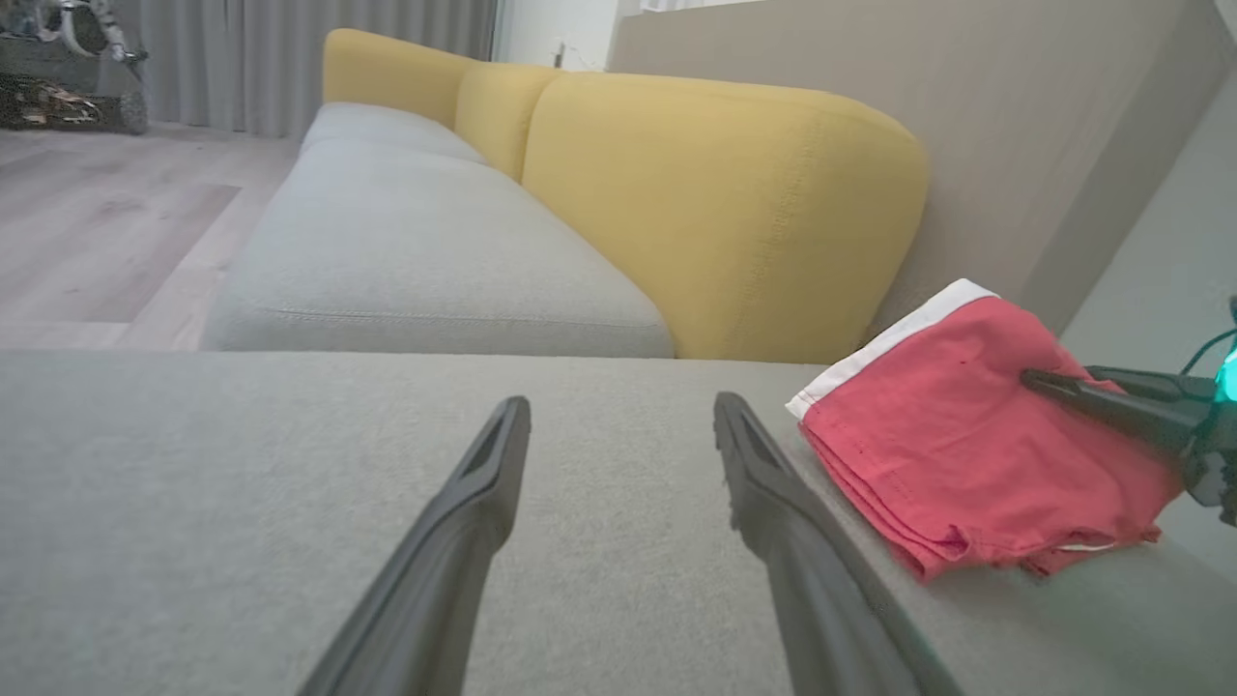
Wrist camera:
Query: What does the garment @ x=948, y=435 measure across?
Result: about 14.6 cm
Query: Pick the farther one: the yellow back cushion @ x=724, y=202 or the garment @ x=948, y=435.
Result: the yellow back cushion
